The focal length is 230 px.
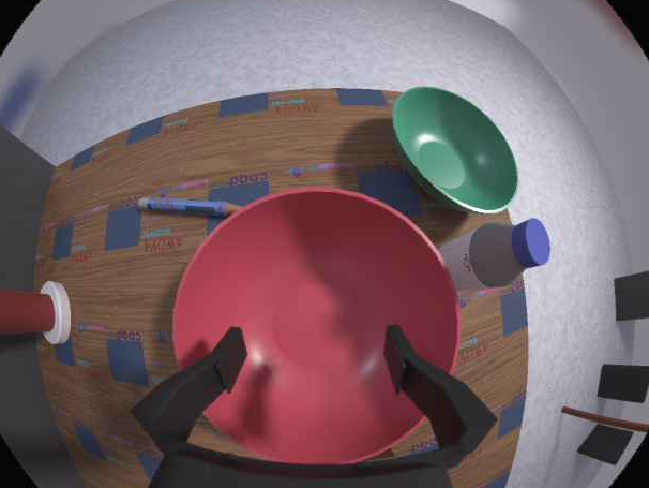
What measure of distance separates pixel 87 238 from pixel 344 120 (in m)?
0.369

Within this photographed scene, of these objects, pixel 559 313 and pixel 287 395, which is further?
pixel 559 313

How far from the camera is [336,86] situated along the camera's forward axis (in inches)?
42.67

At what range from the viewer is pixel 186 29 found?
4.176 ft

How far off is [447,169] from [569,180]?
2221mm

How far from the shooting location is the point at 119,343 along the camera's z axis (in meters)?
0.171

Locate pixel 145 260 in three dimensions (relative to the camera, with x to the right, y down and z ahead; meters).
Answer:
(-0.191, 0.017, 0.196)

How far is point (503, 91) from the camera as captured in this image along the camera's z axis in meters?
1.304

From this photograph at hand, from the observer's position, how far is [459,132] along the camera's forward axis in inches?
9.51

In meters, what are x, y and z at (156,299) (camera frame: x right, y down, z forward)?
(-0.169, 0.056, 0.188)

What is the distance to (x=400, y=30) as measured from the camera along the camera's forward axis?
1.369m

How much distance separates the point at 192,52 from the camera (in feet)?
3.784

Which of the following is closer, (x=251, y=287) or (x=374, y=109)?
(x=251, y=287)

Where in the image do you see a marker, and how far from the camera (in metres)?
(189, 206), 0.199 metres

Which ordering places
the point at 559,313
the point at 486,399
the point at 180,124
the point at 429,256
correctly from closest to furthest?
the point at 429,256 < the point at 486,399 < the point at 180,124 < the point at 559,313

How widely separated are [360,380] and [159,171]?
0.309 metres

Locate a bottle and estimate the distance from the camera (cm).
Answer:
(495, 254), 12.3 cm

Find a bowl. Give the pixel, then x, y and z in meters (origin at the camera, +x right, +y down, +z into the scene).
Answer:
(316, 322), at (-0.007, 0.067, 0.192)

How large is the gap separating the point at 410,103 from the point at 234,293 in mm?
265

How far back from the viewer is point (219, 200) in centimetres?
21.6
